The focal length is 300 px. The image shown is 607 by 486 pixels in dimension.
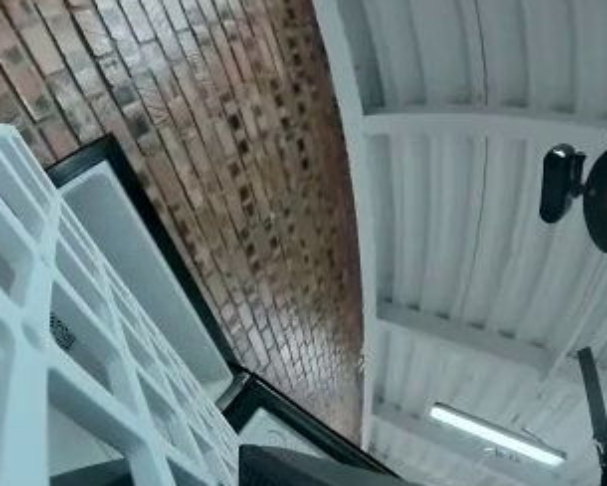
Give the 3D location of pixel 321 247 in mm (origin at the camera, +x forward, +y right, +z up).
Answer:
(1431, 82, -22)

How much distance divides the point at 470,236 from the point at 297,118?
1.40 meters

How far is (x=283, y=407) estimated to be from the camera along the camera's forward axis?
1.354 feet

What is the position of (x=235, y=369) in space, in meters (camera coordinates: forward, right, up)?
(0.446, -0.102, -0.202)

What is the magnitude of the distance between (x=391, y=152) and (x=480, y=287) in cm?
110.4

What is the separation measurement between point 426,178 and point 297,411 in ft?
5.86

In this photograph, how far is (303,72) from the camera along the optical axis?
1.15m

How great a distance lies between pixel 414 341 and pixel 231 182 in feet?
8.11

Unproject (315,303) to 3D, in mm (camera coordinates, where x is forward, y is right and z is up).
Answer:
(1478, 64, -291)

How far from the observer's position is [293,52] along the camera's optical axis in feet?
3.56

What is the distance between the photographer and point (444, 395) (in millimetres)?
2939

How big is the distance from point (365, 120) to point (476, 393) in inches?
103.31

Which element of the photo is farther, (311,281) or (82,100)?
(311,281)

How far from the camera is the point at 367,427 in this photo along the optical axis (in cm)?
357.9

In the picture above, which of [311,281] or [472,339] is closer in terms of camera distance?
[311,281]

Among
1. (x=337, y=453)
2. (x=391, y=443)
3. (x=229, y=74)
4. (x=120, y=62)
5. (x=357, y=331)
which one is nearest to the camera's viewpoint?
(x=337, y=453)

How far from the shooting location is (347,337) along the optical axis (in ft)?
6.54

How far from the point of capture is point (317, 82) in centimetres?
123.9

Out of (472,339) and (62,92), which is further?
(472,339)

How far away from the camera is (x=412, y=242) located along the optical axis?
7.230 feet

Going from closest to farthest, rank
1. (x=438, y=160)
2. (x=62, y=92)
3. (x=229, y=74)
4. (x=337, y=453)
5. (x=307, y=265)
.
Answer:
(x=337, y=453) < (x=62, y=92) < (x=229, y=74) < (x=307, y=265) < (x=438, y=160)

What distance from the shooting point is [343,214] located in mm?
1578

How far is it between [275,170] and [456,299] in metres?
1.85
